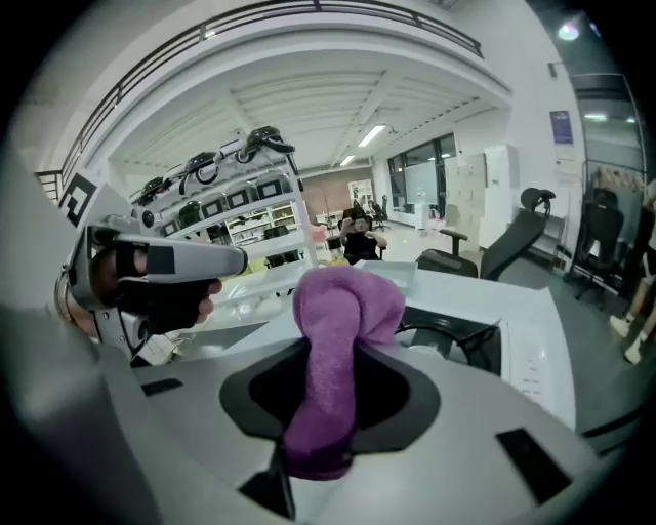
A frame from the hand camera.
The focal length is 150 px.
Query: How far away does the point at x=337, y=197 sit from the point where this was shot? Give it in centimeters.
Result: 555.7 centimeters.
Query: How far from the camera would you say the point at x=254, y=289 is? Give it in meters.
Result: 1.487 meters.
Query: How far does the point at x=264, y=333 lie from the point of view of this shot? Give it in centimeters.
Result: 39.3 centimeters.
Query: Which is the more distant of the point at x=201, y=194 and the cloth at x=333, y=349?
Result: The point at x=201, y=194.
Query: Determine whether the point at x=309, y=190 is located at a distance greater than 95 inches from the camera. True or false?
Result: True.
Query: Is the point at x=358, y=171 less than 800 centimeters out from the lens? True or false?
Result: True.
